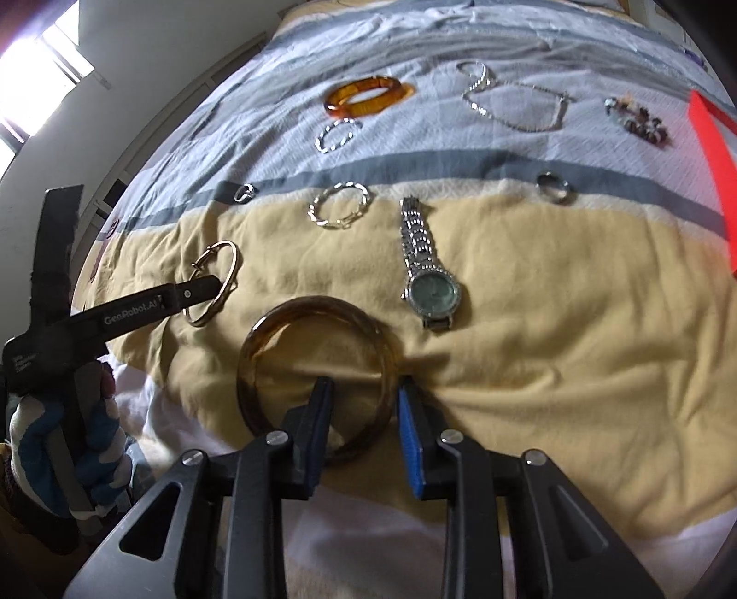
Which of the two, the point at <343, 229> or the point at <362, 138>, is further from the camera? point at <362, 138>
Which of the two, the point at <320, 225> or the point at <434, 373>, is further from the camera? point at <320, 225>
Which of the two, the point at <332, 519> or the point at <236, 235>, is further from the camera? point at <236, 235>
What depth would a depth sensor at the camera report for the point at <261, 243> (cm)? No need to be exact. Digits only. 17
